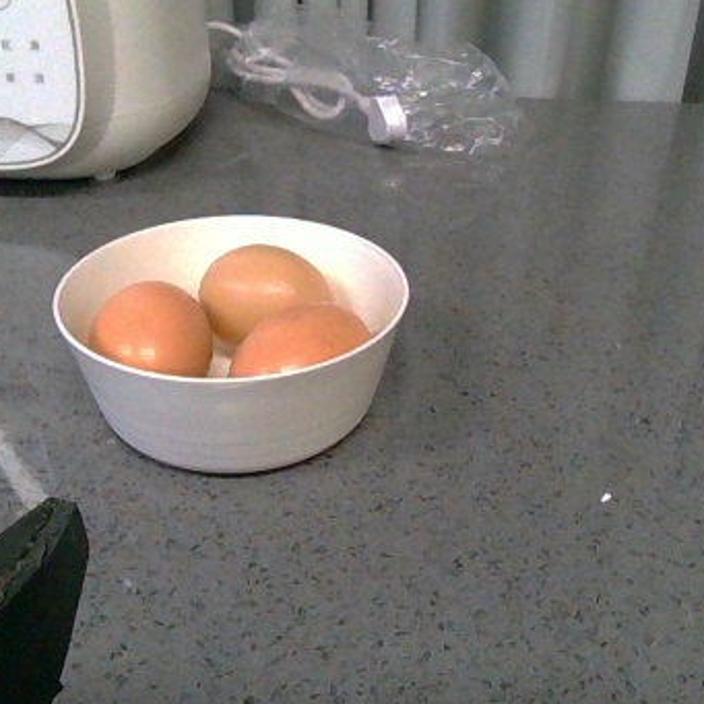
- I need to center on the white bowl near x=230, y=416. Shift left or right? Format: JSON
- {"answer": "left"}
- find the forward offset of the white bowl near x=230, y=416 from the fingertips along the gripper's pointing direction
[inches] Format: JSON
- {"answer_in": 4.8}
